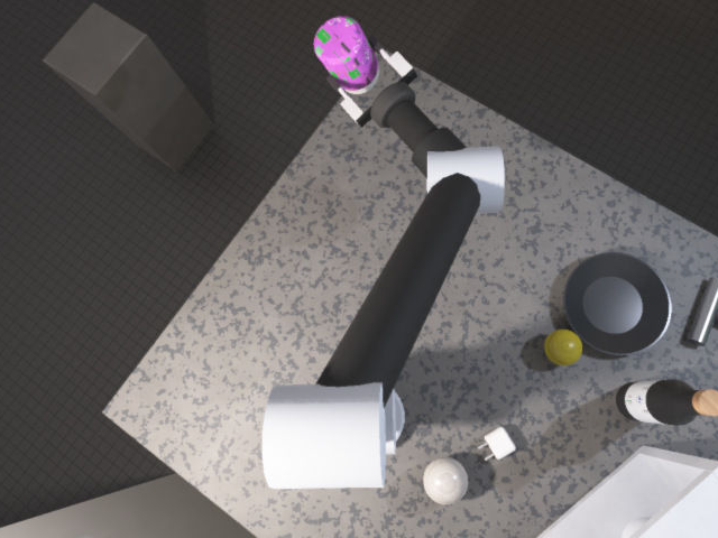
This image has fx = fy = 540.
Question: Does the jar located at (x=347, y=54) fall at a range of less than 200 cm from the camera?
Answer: yes

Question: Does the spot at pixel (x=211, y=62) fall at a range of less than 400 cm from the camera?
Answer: yes

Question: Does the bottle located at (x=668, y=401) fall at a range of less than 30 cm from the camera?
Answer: no

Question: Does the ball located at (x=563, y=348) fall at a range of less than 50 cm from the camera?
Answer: no

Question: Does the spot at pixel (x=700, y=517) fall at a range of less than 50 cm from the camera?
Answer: no

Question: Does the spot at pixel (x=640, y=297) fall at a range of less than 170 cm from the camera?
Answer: yes

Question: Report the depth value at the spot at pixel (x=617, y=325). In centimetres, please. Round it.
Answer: about 86 cm

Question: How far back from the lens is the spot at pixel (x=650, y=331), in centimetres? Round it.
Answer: about 85 cm

